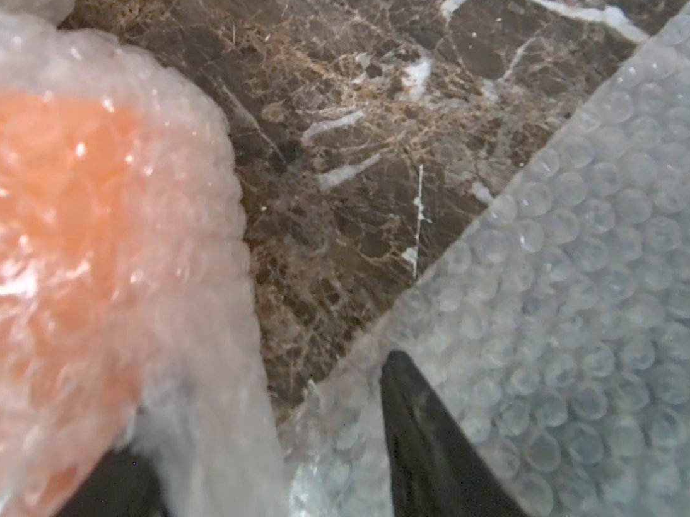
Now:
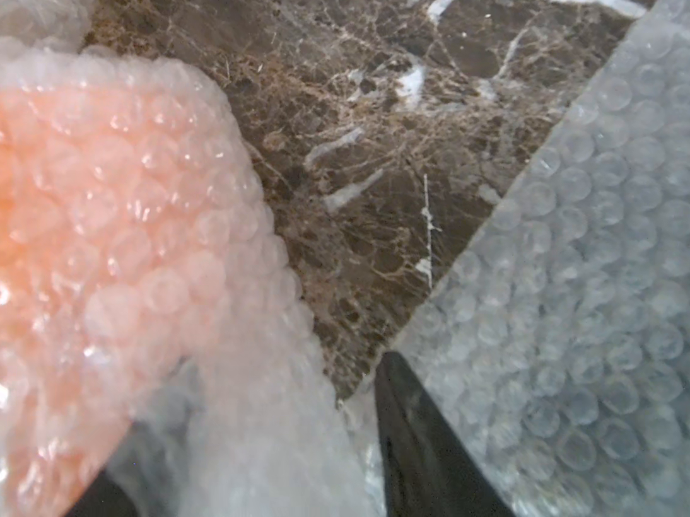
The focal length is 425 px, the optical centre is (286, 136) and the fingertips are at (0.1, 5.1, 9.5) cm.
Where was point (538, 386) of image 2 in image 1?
[511, 385]
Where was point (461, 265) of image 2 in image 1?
[453, 255]
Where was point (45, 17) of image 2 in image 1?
out of view
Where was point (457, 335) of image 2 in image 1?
[439, 326]
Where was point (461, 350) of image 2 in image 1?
[441, 341]
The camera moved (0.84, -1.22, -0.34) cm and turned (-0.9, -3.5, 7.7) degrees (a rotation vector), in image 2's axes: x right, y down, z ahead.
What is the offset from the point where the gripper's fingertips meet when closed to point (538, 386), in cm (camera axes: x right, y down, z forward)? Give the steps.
Same point in image 1: (511, 385)
Lens distortion: small
Without the rotation = (511, 385) rotated by (0.9, 3.5, -7.7) degrees = (576, 350)
Parallax in x = 576 - 538 = 38 px
Pixels from centre = 576 - 286 = 290 px
Depth = (focal length × move right - pixels from centre × move ahead) / parallax = (425 × 0.84 - 290 × (-0.34)) / 38 = (357 - (-98.6)) / 38 = 455.6 / 38 = 12.0 cm
Right of the camera ≈ 7.1 cm
Down from the camera ≈ 6.6 cm
Offset = (right, down, depth) - fingertips = (7.1, 6.6, 12.0) - (0.1, 5.1, 9.5) = (7.0, 1.5, 2.5) cm
Between the fingers? no
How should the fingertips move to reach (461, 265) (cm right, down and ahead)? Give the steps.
Same point in image 1: (453, 255)
Lens distortion: small
Without the rotation = (453, 255) rotated by (0.9, 3.5, -7.7) degrees = (497, 225)
Parallax in y = 225 - 265 = -40 px
Pixels from centre = 225 - 136 = 89 px
Depth = (focal length × move down - pixels from centre × move ahead) / parallax = (425 × (-1.22) - 89 × (-0.34)) / (-40) = (-518.5 - (-30.26)) / (-40) = -488.24 / (-40) = 12.2 cm
Right of the camera ≈ 5.0 cm
Down from the camera ≈ 3.5 cm
Offset = (right, down, depth) - fingertips = (5.0, 3.5, 12.2) - (0.1, 5.1, 9.5) = (4.9, -1.6, 2.7) cm
Between the fingers? no
